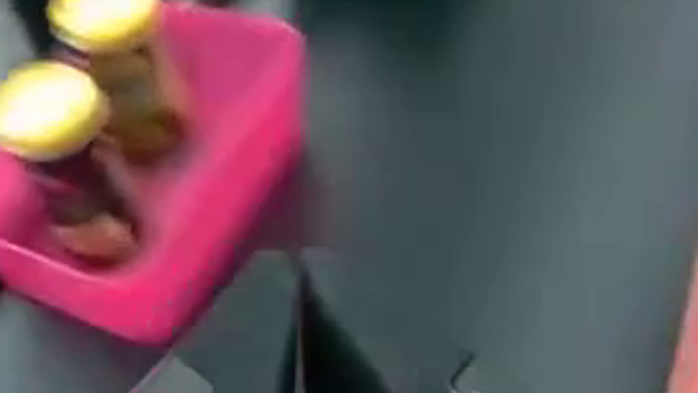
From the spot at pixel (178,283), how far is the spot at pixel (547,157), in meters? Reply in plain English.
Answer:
The vector from the spot at pixel (178,283) to the spot at pixel (547,157) has a length of 0.206 meters.
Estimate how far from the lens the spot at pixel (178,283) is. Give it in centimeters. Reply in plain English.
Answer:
The spot at pixel (178,283) lies at roughly 40.1 centimeters from the camera.
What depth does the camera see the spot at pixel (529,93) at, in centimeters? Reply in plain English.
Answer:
The estimated depth of the spot at pixel (529,93) from the camera is 49.4 centimeters.
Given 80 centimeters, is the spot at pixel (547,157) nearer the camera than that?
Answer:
Yes
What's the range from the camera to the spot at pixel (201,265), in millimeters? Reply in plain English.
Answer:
Along the camera's viewing axis, the spot at pixel (201,265) is 421 millimeters out.
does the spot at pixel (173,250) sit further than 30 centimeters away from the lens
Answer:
Yes
